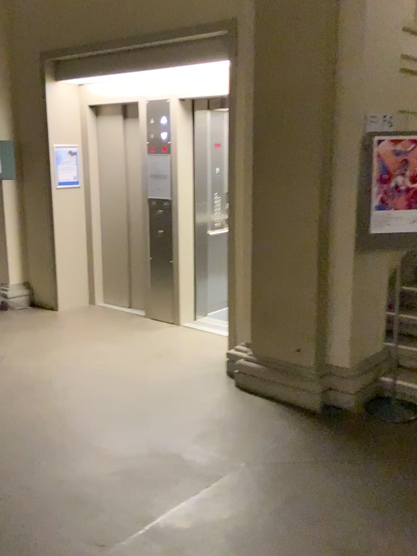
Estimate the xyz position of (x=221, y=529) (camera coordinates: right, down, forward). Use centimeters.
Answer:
(6, 114, 282)

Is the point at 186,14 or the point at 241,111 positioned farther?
the point at 186,14

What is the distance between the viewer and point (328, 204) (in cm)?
392

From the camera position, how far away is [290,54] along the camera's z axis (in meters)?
3.86

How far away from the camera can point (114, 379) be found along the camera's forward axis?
4612 millimetres

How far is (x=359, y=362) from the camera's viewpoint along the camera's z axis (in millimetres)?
4270

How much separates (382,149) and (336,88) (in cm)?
47

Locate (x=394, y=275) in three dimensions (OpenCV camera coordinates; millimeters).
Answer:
(1368, -15, 4501)

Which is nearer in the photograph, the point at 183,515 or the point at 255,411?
the point at 183,515

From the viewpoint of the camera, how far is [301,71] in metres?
3.82

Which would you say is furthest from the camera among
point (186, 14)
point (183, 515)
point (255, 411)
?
point (186, 14)

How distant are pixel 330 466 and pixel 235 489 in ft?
1.87

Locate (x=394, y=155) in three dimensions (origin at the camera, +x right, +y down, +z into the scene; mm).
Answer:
(1142, -756, 3732)

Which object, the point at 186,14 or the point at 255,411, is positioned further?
the point at 186,14

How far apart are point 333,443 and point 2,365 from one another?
2693 millimetres

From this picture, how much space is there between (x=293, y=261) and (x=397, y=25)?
5.75 ft

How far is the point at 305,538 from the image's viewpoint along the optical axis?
2746 mm

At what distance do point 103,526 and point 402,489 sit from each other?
1.49m

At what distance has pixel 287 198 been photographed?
4.04 metres

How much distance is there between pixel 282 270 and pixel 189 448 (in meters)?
1.35

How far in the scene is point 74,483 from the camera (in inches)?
125

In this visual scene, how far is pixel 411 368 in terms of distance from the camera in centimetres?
442

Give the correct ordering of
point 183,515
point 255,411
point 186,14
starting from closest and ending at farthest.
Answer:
point 183,515, point 255,411, point 186,14
